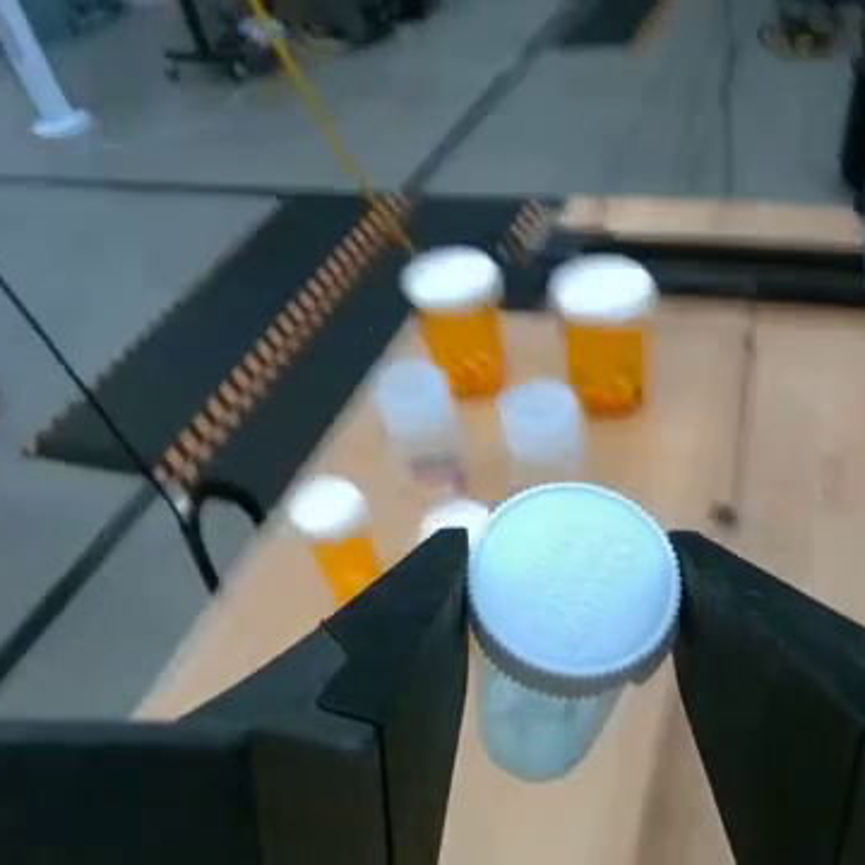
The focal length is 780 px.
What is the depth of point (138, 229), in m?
2.911
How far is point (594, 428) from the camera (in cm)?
38.4
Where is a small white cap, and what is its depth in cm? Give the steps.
Pixel: (601, 284)
Opposite edges: (551, 289), (657, 289)
Span in pixels = 657 - 551 = 106 px
Actual span: about 4.8 cm
Depth = focal length * actual span / span in pixels = 780 * 4.8 / 106 = 35.3 cm
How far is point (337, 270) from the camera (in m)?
2.481
